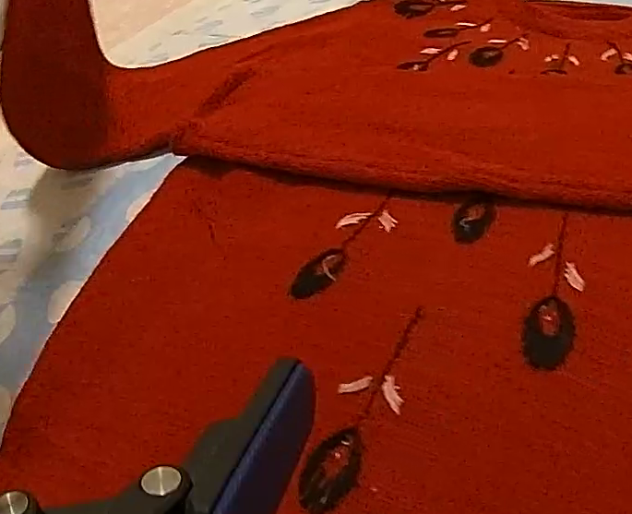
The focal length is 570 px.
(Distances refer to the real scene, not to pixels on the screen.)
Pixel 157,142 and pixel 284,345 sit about 7.9 in from each other.
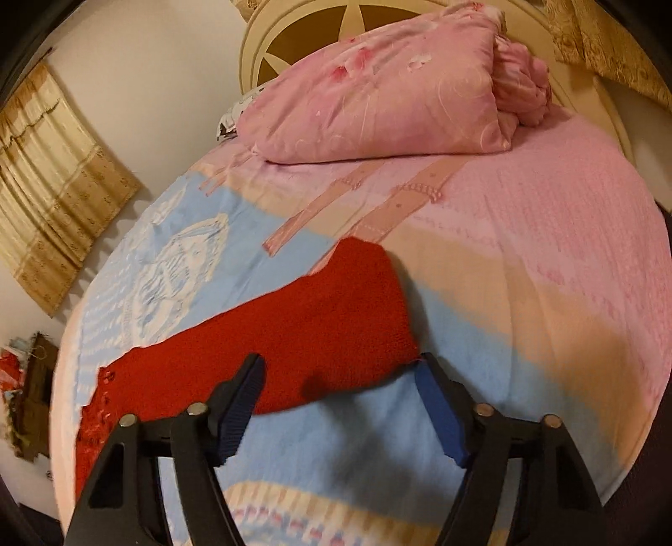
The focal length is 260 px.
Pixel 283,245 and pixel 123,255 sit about 37.1 in from each other.
